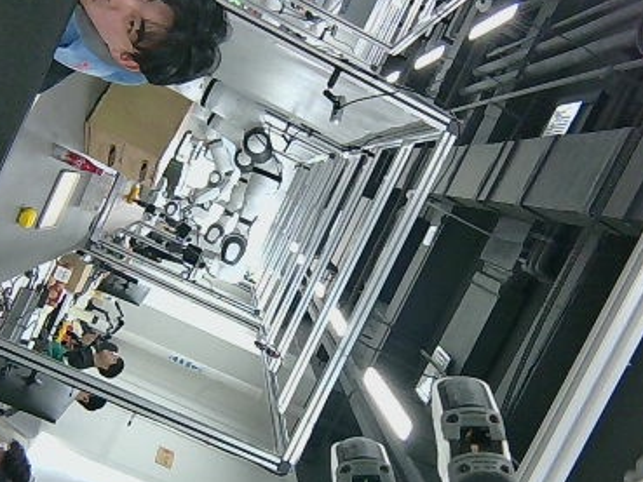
Estimate the distance between the camera and the spot at pixel (164, 28). Use metres.

Maybe 1.377 m.

Estimate the distance between the camera and the spot at pixel (624, 334). Use metres.

Maybe 0.657 m.

Estimate the distance between the camera and the spot at pixel (13, 84). Use metres.

Maybe 0.838 m.

Estimate the distance between the camera and the spot at pixel (13, 13). Use metres.

Maybe 0.835 m.

Estimate the distance between the camera and the spot at pixel (150, 4). Use metres.

Maybe 1.355 m.

